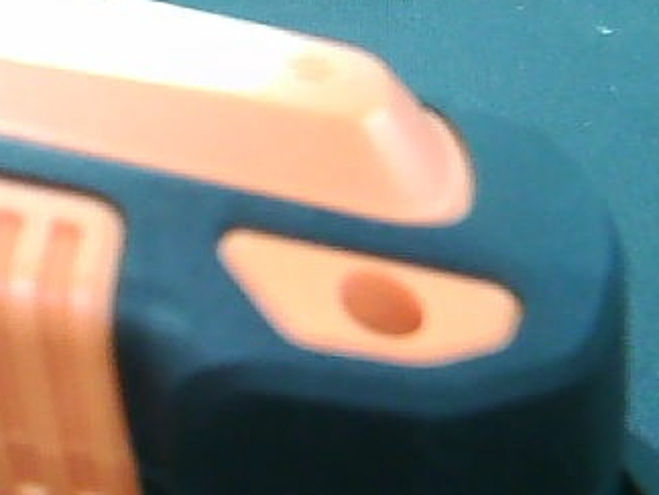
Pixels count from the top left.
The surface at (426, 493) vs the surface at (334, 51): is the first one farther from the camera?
No
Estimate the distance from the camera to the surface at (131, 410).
6.5 cm from the camera.
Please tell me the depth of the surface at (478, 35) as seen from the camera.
About 56.5 cm from the camera.
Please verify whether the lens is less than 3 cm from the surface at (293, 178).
No
